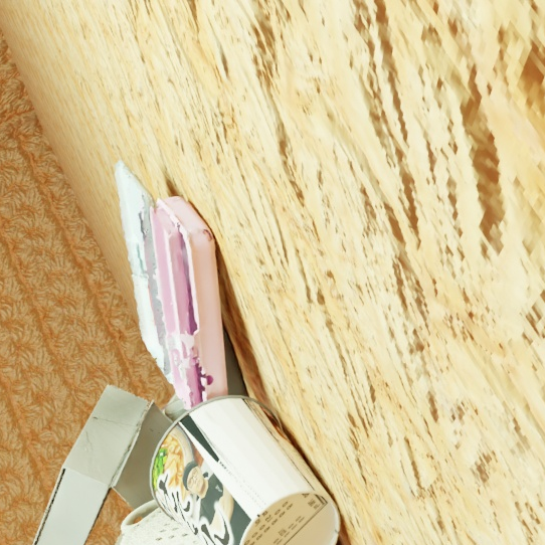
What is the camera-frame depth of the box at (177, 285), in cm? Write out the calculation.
Edge pixels: (121, 161), (190, 408)
True size across the view ≈ 21.3 cm
Size in the image = √((190 − 121)² + (408 − 161)²) = 256 px
Focal length ≈ 920 px
Depth = focal length × true size ÷ size in the image = 920 × 21.3 ÷ 256 = 76.5 cm
